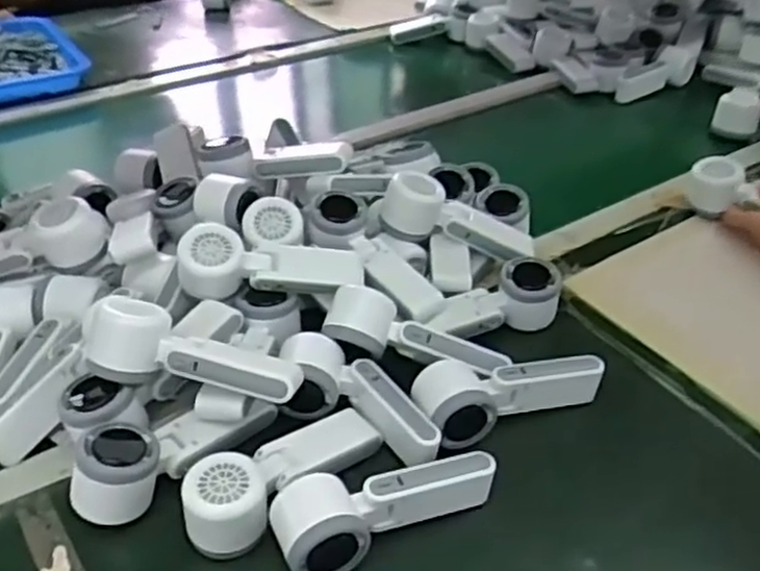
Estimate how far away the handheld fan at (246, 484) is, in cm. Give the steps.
Edges: (188, 538), (353, 410)
Real span ≈ 15.8 cm
Apparent span = sqrt((353 - 188)^2 + (538 - 410)^2) = 209 px
Focal length ≈ 760 px
Depth = focal length * real span / apparent span = 760 * 15.8 / 209 = 57.5 cm
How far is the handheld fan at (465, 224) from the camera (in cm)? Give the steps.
Edges: (381, 205), (533, 244)
Real span ≈ 16.1 cm
Apparent span = sqrt((533 - 381)^2 + (244 - 205)^2) = 157 px
Depth = focal length * real span / apparent span = 760 * 16.1 / 157 = 77.9 cm
